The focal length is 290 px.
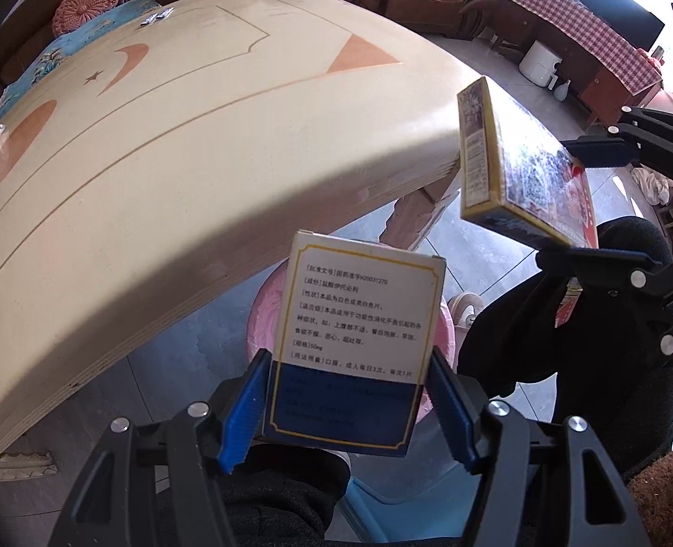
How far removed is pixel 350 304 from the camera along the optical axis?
10.6 centimetres

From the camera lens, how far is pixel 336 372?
0.103m

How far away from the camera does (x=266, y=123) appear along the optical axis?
0.635ft

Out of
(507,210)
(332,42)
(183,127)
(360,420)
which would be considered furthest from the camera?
(332,42)

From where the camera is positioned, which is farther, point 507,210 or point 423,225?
point 423,225

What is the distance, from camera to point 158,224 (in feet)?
0.507

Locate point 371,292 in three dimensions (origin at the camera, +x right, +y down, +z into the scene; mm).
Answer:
(13, 7, 106)

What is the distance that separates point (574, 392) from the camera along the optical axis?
0.241 meters

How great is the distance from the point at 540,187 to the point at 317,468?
421 mm

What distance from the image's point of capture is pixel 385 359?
0.339 feet

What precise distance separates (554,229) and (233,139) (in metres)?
0.202

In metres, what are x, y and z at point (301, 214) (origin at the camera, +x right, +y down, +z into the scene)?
(-0.023, -0.039, 0.188)

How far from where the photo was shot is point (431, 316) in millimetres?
106

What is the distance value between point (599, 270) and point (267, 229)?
179 mm

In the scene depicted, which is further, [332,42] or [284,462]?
[284,462]

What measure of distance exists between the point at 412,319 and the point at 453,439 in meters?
0.047

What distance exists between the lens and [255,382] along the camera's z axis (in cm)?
9.4

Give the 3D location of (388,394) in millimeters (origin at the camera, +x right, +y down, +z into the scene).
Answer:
(19, 46, 102)

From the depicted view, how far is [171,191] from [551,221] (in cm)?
20.8

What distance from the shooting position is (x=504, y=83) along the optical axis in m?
1.205

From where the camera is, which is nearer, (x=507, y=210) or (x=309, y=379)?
(x=507, y=210)

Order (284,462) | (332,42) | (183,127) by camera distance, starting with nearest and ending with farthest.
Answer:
(183,127), (332,42), (284,462)

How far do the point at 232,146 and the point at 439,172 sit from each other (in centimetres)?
23.9
